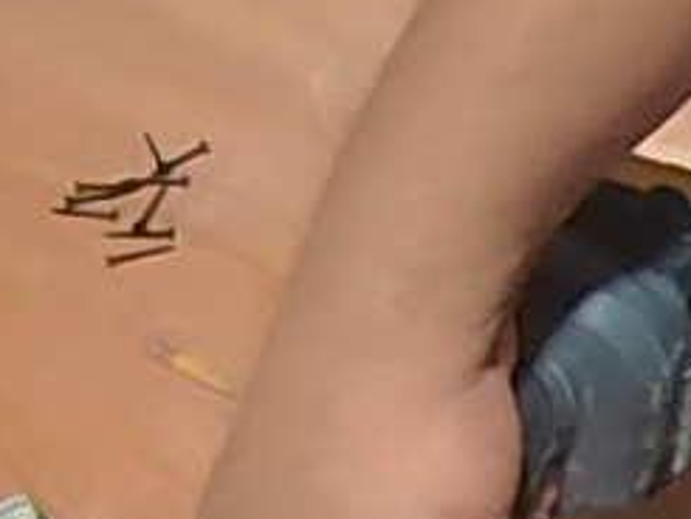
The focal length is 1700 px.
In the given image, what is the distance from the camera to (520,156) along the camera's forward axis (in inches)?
13.40

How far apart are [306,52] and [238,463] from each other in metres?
0.577

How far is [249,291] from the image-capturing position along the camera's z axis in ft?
2.620

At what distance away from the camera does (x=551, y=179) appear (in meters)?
0.347

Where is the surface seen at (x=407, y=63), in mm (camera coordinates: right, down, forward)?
(13, -40, 346)

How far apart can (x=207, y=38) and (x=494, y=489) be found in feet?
1.997

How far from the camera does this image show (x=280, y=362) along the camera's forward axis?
1.215 feet

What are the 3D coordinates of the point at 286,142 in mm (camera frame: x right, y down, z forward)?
(-31, -61, 875)

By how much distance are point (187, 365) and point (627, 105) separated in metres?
0.448

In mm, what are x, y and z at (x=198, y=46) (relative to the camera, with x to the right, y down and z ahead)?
(-81, -117, 928)

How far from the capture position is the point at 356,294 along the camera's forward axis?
0.347 m

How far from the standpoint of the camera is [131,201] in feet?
2.764

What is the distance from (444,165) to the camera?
0.340 metres

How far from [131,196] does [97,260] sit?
4.4cm

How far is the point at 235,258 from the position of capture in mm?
818

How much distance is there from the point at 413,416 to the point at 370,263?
33 mm

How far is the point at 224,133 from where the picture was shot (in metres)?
0.877

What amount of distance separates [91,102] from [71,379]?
0.589 feet
